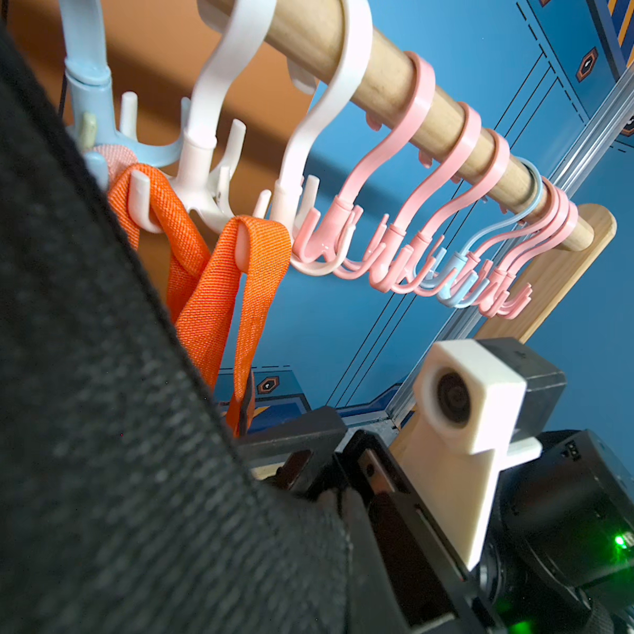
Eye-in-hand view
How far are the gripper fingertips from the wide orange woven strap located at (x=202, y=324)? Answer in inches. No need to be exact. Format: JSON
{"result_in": 5}
